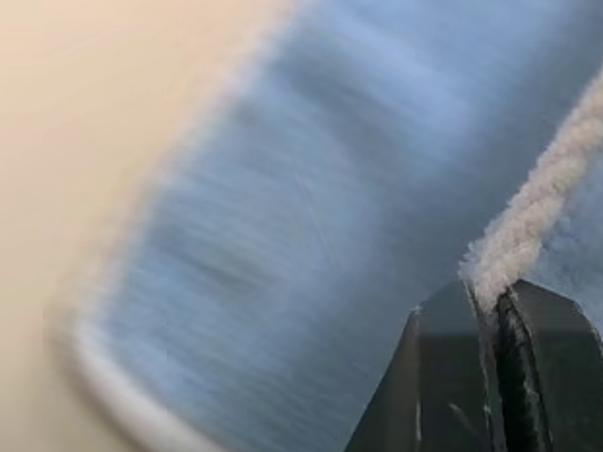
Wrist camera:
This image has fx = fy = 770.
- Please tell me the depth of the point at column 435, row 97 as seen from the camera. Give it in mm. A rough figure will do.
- 175 millimetres
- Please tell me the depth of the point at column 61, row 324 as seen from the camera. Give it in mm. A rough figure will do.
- 167 millimetres
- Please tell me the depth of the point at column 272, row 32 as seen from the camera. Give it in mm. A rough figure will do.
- 202 millimetres
